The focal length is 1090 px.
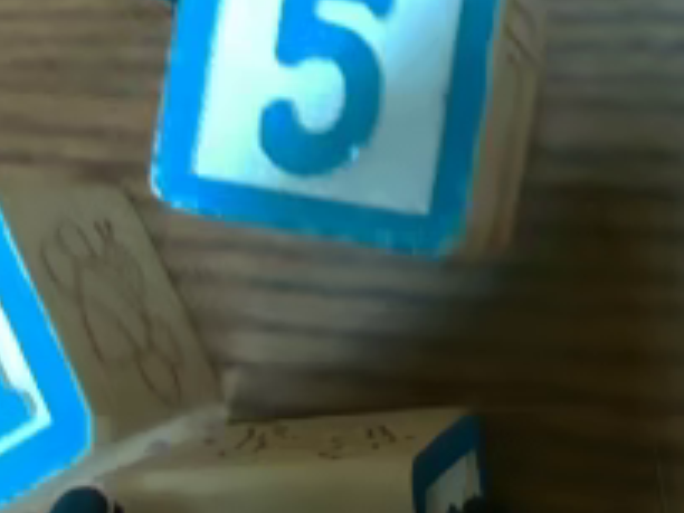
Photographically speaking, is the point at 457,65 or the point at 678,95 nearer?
the point at 457,65

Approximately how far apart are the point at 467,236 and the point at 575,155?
3.0 cm

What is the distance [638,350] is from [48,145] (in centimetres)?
7.5

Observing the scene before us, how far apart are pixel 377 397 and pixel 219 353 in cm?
2.0

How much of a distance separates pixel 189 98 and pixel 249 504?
0.035 metres

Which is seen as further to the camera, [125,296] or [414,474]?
[125,296]

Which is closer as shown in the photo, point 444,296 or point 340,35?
point 340,35

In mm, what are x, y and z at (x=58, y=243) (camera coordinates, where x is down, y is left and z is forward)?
(-1, 29, 111)

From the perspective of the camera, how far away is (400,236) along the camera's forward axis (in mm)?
93

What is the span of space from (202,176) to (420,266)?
0.036 metres

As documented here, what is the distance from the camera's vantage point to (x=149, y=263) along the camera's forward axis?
129mm

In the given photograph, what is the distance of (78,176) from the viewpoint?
0.444 feet

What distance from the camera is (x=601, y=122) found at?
0.119 m

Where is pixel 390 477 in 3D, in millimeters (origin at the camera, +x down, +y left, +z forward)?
(17, -4, 88)

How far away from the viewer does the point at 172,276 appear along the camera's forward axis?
13.3 centimetres

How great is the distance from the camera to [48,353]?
103 mm

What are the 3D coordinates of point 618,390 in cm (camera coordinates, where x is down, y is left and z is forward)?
(1.4, -3.0, 11.9)

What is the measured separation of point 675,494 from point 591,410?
0.012 metres

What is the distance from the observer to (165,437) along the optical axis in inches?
4.62

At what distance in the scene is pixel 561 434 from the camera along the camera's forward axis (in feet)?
0.395

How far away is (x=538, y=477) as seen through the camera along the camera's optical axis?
12.1 cm
